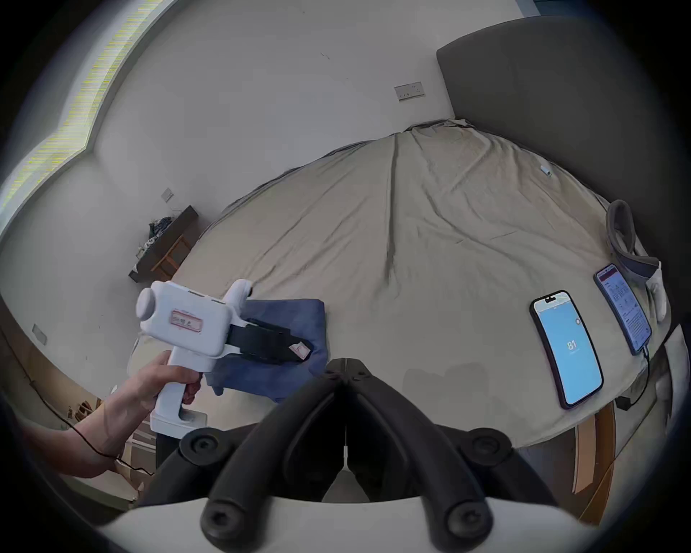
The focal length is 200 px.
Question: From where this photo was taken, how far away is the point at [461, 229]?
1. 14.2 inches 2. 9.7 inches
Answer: 1

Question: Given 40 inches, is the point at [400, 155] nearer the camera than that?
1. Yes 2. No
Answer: 1

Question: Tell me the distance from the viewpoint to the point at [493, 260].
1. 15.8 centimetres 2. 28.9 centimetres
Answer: 2

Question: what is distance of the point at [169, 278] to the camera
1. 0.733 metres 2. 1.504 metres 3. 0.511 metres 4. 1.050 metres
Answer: 2

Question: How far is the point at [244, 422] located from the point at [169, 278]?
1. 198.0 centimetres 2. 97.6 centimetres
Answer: 1

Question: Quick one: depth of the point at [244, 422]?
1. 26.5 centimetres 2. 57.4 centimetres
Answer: 1

